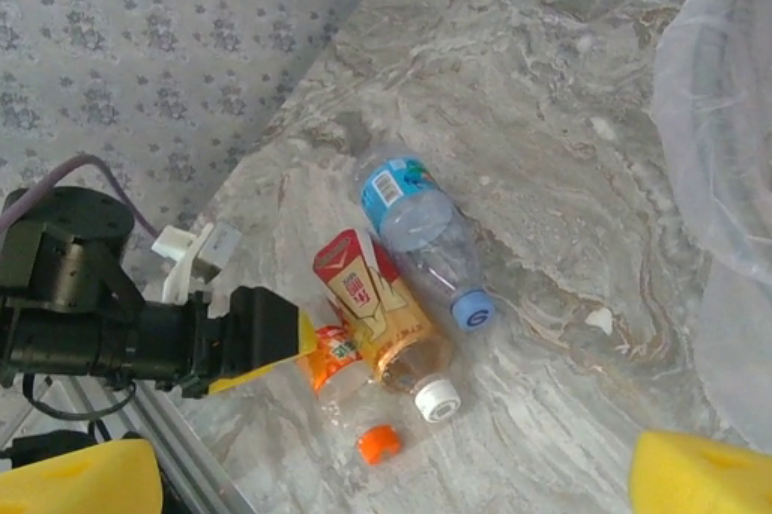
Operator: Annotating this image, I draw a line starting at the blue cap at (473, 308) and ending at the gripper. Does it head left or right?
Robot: left
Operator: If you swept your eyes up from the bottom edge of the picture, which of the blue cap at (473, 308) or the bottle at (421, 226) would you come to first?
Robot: the blue cap
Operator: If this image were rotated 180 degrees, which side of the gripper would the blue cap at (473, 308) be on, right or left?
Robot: left
